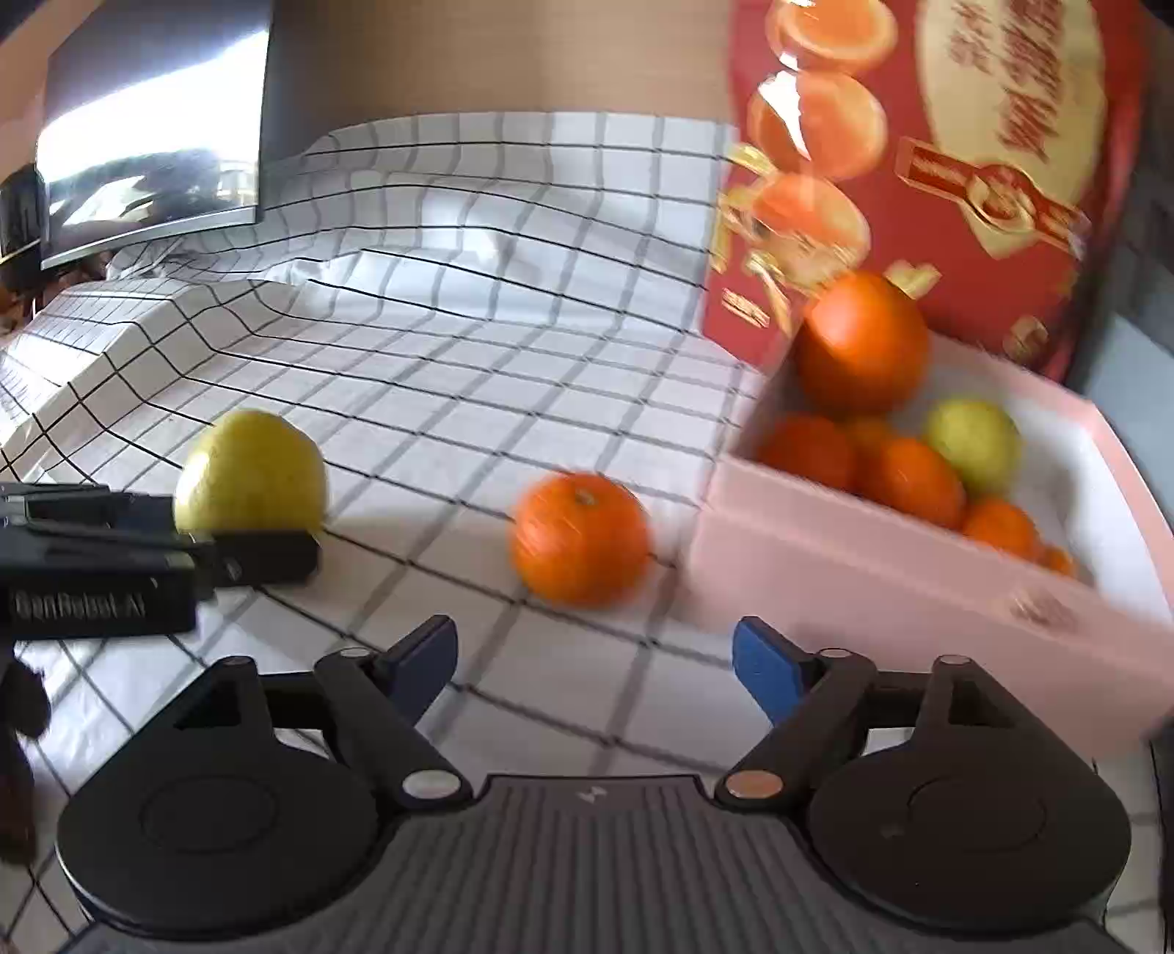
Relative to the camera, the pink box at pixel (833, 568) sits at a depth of 6 inches.
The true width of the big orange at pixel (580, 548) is 2 inches.
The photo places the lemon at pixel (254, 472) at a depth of 6 inches.
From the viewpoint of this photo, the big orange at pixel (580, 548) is 7 inches away.
